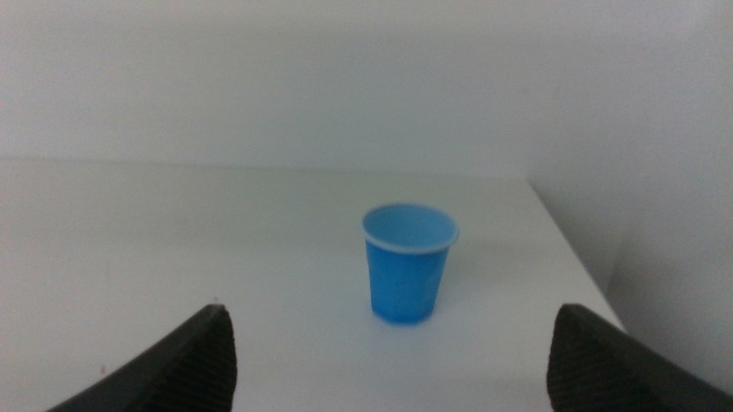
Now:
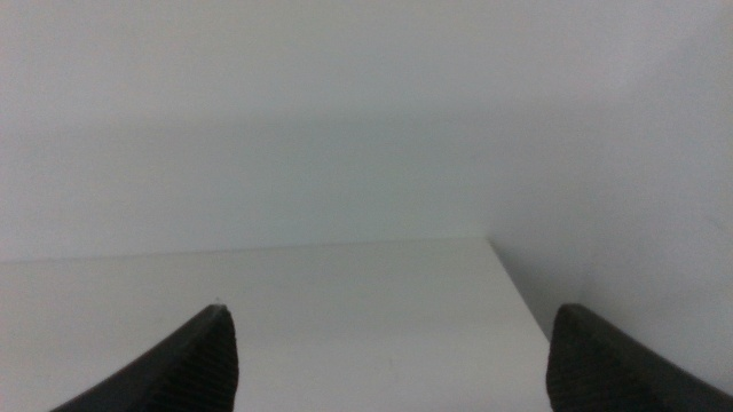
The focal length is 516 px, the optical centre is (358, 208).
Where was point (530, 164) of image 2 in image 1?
[586, 99]
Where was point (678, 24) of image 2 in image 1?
out of view
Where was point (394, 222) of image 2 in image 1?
[433, 152]
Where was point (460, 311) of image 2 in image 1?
[499, 239]
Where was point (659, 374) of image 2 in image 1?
on the gripper
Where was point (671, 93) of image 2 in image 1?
out of view
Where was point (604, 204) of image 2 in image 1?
[660, 150]
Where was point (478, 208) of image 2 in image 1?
[523, 144]
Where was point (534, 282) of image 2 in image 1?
[573, 230]
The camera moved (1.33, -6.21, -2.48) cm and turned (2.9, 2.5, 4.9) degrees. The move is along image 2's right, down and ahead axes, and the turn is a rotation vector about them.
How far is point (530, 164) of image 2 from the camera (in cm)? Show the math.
Match in image 1: (586, 99)
Lens distortion: small
With the camera's turn undone = (586, 99) rotated by (-2.9, -2.5, -4.9) degrees = (549, 110)
Parallax in y = 110 - 164 = -54 px
Pixels from centre = 110 - 208 = -98 px
Depth = (focal length · move down - pixels from centre · move ahead) / parallax = (516 · (-6.21) - (-98) · (-2.48)) / (-54) = (-3204.36 - 243.04) / (-54) = -3447.4 / (-54) = 63.8 cm
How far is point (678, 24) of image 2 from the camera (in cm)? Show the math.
Match in image 1: out of view, so can't triangulate
Depth ≈ 52.1 cm
